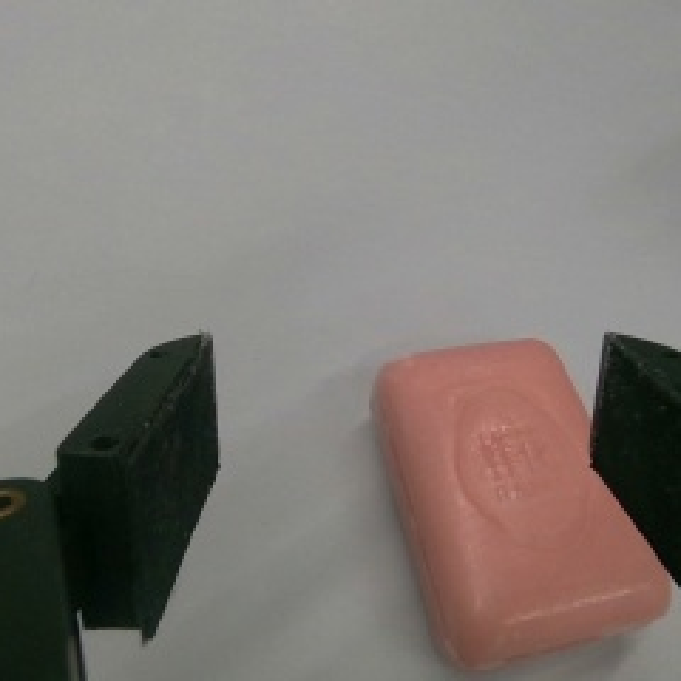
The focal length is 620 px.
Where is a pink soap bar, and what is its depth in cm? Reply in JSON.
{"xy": [537, 568], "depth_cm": 13.3}
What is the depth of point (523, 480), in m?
0.144
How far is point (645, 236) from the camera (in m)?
0.241
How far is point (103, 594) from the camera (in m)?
0.071
